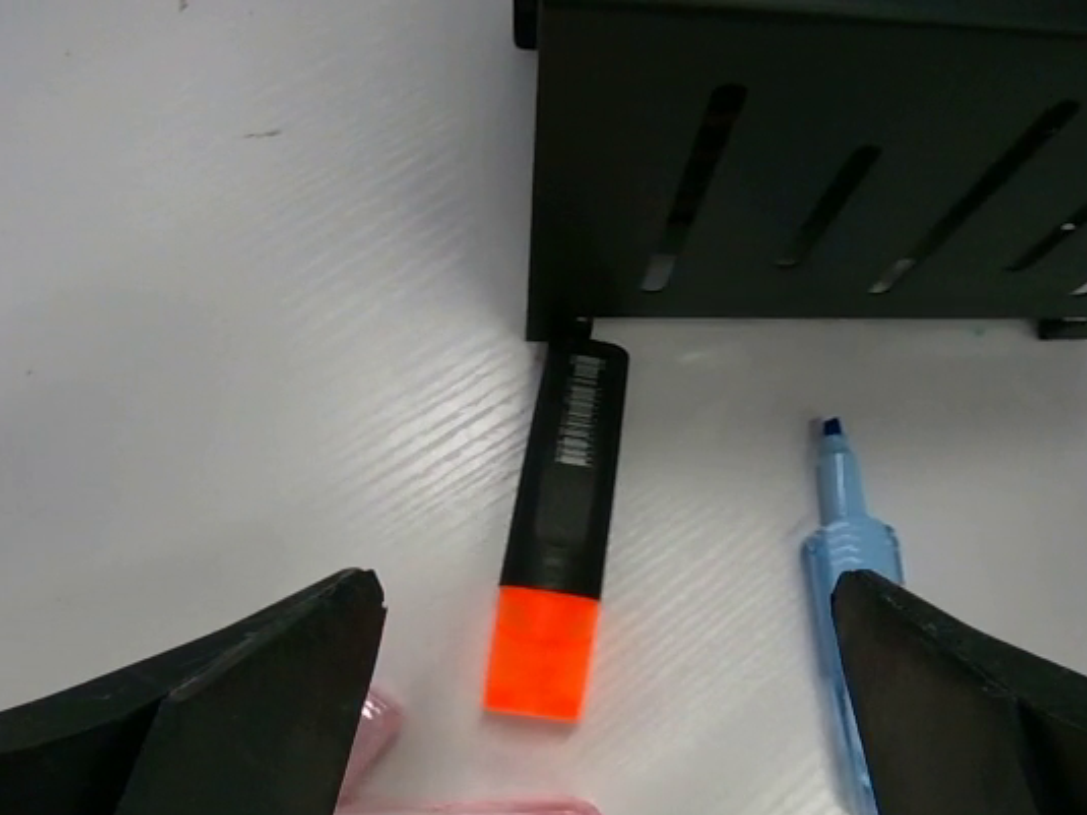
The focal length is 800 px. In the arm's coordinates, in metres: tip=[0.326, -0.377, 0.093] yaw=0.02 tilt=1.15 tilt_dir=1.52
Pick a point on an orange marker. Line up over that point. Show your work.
Orange marker: at (551, 584)
Spot straight below the gripper: (578, 618)
Offset right in the picture ≈ -0.008 m
Offset up in the picture ≈ 0.009 m
Picture right, in the arm's axes = (cos(yaw), sin(yaw)) = (cos(0.02), sin(0.02)) = (1.000, 0.020)
Picture up, in the arm's axes = (-sin(yaw), cos(yaw)) = (-0.020, 1.000)
Move = offset right × picture right + offset up × picture up = -0.008 × (1.000, 0.020) + 0.009 × (-0.020, 1.000) = (-0.008, 0.009) m
Target = tip + move = (0.326, -0.377) + (-0.008, 0.009) = (0.318, -0.368) m
Length of the move = √((-0.008)² + 0.009²) = 0.012 m
Already lined up (within 0.02 m)? 0.012 < 0.02, so yes
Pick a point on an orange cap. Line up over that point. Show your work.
Orange cap: at (541, 649)
Spot straight below the gripper: (578, 618)
Offset right in the picture ≈ -0.009 m
Offset up in the picture ≈ -0.008 m
Picture right, in the arm's axes = (cos(yaw), sin(yaw)) = (cos(0.02), sin(0.02)) = (1.000, 0.020)
Picture up, in the arm's axes = (-sin(yaw), cos(yaw)) = (-0.020, 1.000)
Move = offset right × picture right + offset up × picture up = -0.009 × (1.000, 0.020) + (-0.008) × (-0.020, 1.000) = (-0.009, -0.008) m
Target = tip + move = (0.326, -0.377) + (-0.009, -0.008) = (0.317, -0.385) m
Length of the move = √((-0.009)² + (-0.008)²) = 0.012 m
Already lined up (within 0.02 m)? 0.012 < 0.02, so yes
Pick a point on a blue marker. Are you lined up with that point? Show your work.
Blue marker: at (854, 539)
Spot straight below the gripper: (578, 618)
Offset right in the picture ≈ 0.079 m
Offset up in the picture ≈ 0.024 m
Picture right, in the arm's axes = (cos(yaw), sin(yaw)) = (cos(0.02), sin(0.02)) = (1.000, 0.020)
Picture up, in the arm's axes = (-sin(yaw), cos(yaw)) = (-0.020, 1.000)
Move = offset right × picture right + offset up × picture up = 0.079 × (1.000, 0.020) + 0.024 × (-0.020, 1.000) = (0.079, 0.026) m
Target = tip + move = (0.326, -0.377) + (0.079, 0.026) = (0.405, -0.351) m
Length of the move = √(0.079² + 0.026²) = 0.083 m
Lined up (within 0.02 m)? 0.083 ≥ 0.02, so no
